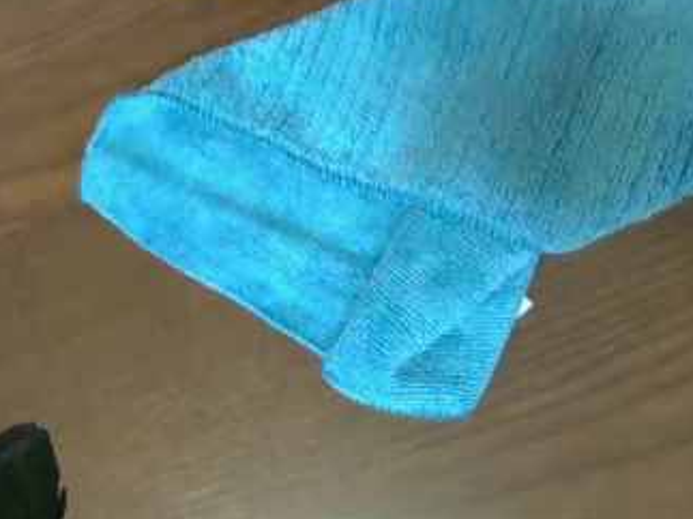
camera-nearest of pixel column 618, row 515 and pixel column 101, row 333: Pixel column 618, row 515.
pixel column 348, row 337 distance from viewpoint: 10 inches.
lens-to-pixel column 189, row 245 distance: 11 inches.
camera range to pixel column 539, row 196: 9 inches.
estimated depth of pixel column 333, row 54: 11 inches.
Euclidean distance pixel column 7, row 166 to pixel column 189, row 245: 4 inches.
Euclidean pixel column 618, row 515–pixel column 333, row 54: 8 inches.
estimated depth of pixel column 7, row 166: 13 inches.
